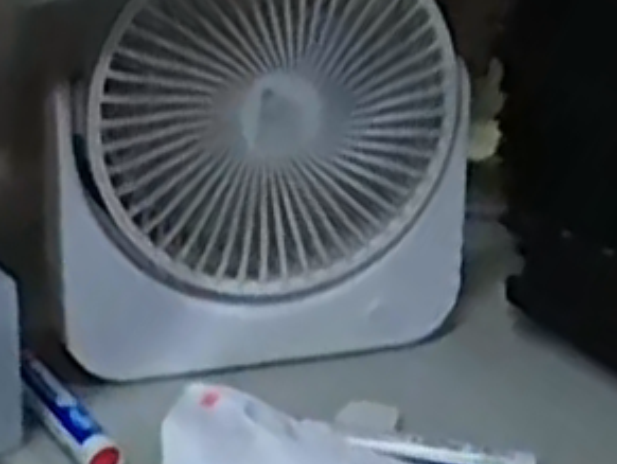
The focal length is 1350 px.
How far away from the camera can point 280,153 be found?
600 millimetres

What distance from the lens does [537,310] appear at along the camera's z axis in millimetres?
687

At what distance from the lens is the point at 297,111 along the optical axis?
591 mm

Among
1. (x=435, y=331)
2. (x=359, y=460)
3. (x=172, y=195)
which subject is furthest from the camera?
(x=435, y=331)

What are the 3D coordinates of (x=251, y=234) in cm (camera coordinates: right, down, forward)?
(-2.6, 0.1, 61.6)

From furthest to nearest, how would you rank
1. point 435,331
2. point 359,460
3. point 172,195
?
1. point 435,331
2. point 172,195
3. point 359,460

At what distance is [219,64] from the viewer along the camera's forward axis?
56.7 centimetres

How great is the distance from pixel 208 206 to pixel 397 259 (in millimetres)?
101

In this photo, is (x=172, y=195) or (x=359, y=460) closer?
(x=359, y=460)

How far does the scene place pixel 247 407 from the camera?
0.532 metres

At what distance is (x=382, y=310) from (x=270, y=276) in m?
0.068

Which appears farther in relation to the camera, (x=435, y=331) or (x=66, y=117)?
(x=435, y=331)

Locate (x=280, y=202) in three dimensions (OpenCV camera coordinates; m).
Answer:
(-0.012, -0.013, 0.612)

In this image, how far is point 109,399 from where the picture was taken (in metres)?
0.614

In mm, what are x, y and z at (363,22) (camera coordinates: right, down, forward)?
(24, -91, 581)

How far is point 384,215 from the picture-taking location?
0.635 metres

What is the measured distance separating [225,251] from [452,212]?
0.113m

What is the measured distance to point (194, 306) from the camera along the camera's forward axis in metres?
0.622

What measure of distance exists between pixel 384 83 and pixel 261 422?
16.9cm

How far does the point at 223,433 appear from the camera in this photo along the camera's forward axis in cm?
52.9

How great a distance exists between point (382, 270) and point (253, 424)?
14.3cm

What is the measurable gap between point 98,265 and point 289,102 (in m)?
0.111

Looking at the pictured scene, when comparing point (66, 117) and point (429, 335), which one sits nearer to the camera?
point (66, 117)
